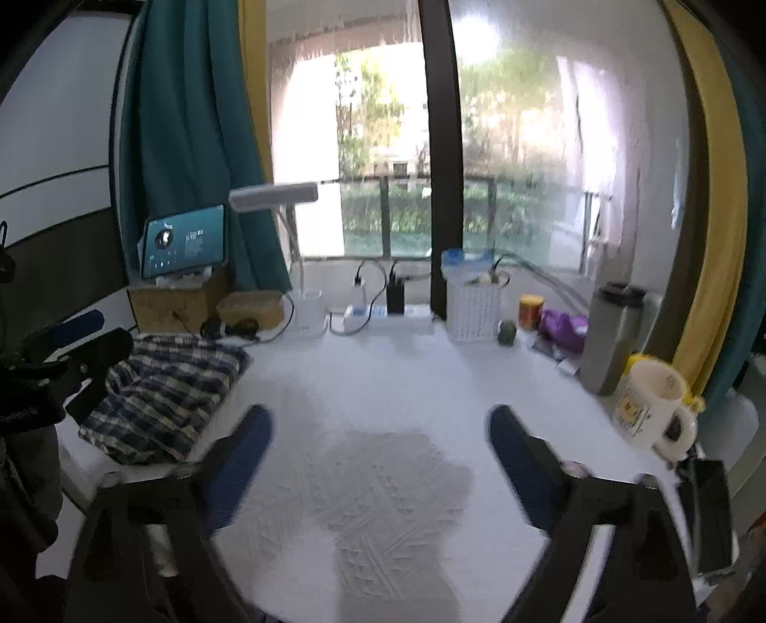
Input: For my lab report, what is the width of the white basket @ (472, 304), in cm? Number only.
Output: 10.2
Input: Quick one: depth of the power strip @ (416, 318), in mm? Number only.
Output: 610
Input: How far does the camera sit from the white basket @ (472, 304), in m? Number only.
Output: 0.513
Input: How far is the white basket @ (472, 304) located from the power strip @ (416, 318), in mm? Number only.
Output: 135
